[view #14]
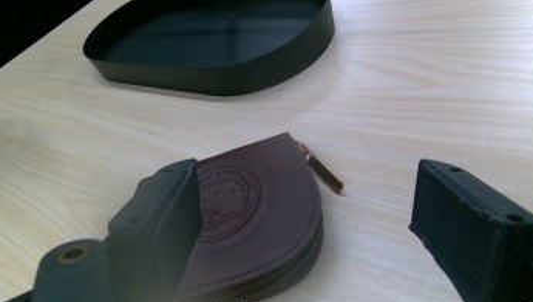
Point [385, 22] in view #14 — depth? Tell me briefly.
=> About 0.286 metres.
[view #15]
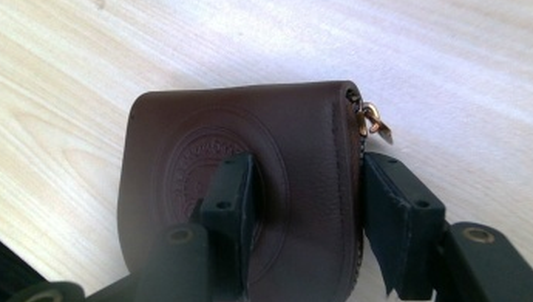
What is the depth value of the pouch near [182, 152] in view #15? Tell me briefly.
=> Estimated at 0.136 metres.
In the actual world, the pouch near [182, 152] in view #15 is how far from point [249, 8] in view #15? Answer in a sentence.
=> I get 0.074 metres.
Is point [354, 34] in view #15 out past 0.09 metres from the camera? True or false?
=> true
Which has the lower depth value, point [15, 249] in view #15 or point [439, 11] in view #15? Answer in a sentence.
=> Point [439, 11] in view #15 is nearer.
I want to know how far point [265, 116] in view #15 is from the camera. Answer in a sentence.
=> I'd say 0.123 metres.
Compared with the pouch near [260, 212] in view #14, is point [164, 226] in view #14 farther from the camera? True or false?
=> false
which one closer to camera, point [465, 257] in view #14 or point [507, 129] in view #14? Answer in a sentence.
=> It looks like point [465, 257] in view #14 is nearer.
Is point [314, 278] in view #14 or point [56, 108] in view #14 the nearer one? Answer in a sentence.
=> Point [314, 278] in view #14 is the nearer one.
